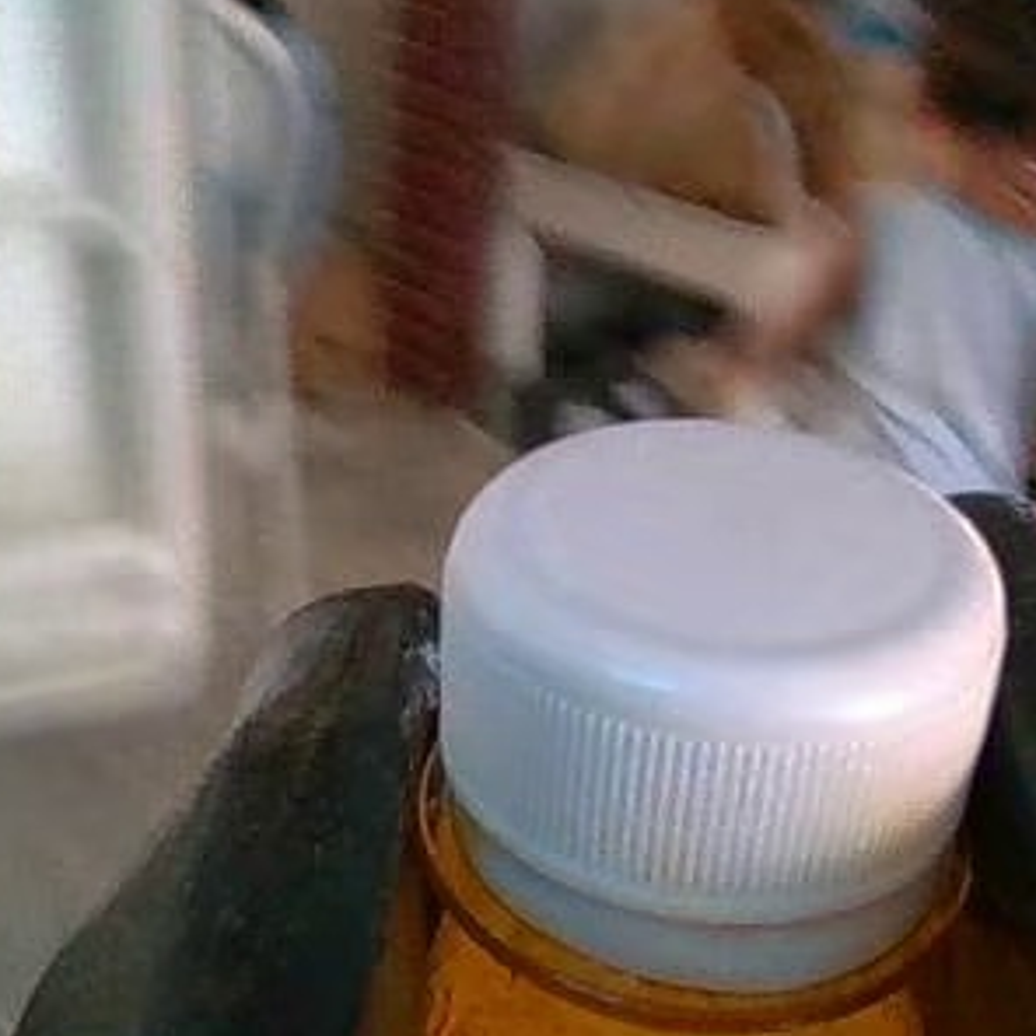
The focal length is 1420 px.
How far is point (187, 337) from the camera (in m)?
0.887
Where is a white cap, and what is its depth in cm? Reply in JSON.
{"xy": [726, 635], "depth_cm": 6.5}
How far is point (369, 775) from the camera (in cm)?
6.9
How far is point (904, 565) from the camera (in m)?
0.072
